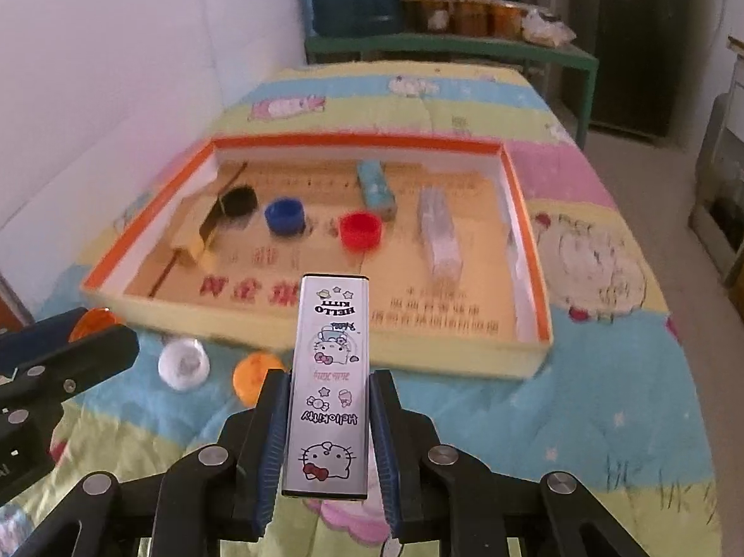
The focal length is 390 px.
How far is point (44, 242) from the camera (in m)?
0.28
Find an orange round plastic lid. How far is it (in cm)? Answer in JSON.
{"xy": [249, 376], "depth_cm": 20.0}
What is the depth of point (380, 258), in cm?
26.7
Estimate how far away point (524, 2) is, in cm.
152.1
